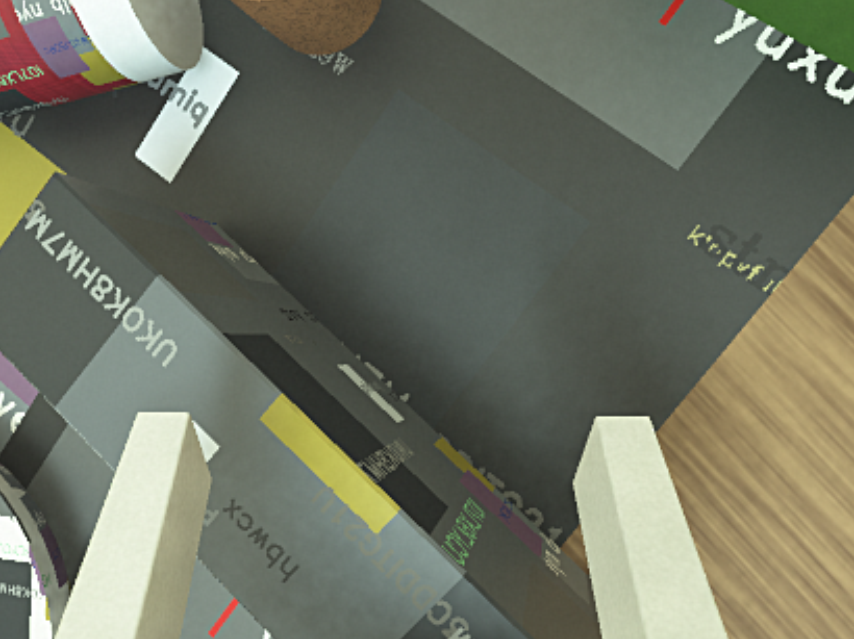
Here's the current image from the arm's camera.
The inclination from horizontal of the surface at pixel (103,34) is 52 degrees.
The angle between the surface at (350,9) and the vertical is 4 degrees.
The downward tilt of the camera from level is 80 degrees.
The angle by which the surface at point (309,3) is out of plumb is 3 degrees.
